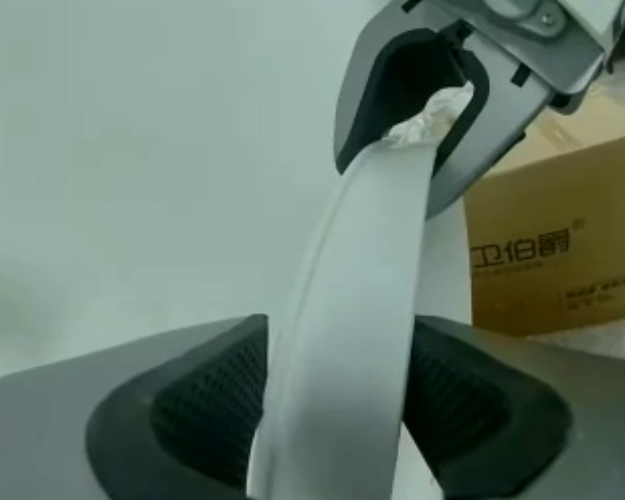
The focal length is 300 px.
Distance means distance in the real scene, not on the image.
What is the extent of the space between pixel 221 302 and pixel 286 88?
1.773 feet

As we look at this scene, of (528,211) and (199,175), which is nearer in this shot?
(199,175)

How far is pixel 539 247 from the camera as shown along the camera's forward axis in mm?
668

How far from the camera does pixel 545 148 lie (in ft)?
1.824

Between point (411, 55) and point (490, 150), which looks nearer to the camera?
point (490, 150)

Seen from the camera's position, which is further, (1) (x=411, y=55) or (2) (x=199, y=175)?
(2) (x=199, y=175)

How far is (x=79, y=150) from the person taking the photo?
32.1 centimetres

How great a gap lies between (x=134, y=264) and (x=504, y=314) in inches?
37.97

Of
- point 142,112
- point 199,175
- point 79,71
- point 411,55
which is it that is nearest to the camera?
point 411,55

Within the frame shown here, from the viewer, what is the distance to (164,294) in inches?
16.35

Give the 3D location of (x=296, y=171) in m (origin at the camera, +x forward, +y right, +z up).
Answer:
(0.704, -0.039, 0.184)

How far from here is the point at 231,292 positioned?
20.16 inches

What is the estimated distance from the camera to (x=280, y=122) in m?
0.667

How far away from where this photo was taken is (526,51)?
96mm

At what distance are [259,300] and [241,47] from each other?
53.5 cm

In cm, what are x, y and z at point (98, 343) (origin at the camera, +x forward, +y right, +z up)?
(33.6, -25.2, -12.2)

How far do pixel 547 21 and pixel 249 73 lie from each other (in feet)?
2.079

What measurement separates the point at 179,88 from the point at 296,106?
0.360 metres

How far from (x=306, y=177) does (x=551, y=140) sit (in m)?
0.602

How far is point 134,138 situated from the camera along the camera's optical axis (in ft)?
1.254

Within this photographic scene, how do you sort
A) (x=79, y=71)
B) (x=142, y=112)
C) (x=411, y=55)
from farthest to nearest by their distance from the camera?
(x=142, y=112), (x=79, y=71), (x=411, y=55)

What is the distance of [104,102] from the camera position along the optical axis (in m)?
0.341

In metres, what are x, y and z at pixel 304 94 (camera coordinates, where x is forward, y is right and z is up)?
(0.771, -0.027, 0.427)
